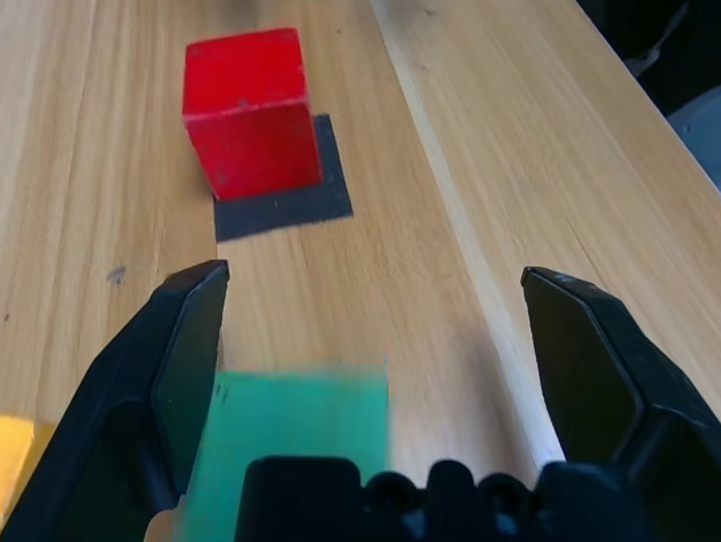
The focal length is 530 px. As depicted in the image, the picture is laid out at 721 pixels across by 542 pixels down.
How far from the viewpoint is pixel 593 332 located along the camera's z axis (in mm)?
94

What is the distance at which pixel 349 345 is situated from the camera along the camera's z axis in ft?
0.542

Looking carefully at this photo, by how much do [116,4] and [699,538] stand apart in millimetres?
326

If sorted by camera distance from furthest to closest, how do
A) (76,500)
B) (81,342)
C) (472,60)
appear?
(472,60) > (81,342) > (76,500)

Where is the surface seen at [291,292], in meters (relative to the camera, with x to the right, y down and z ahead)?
(-0.023, 0.007, 0.177)

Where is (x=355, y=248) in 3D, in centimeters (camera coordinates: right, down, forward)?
(-0.2, -0.8, 18.4)

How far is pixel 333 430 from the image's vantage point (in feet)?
0.497

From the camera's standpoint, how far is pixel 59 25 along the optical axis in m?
0.270

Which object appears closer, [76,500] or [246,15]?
[76,500]

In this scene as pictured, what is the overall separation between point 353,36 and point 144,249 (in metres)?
0.141

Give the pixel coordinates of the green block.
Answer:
[290,449]

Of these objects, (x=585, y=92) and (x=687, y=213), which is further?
(x=585, y=92)

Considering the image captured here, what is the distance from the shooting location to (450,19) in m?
0.248

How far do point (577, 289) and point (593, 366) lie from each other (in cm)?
1.8

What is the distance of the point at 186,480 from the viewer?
9.1 centimetres

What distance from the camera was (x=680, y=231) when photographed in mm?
176

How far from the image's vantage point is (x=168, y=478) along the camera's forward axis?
0.274 ft

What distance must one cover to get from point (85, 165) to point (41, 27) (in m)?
0.117
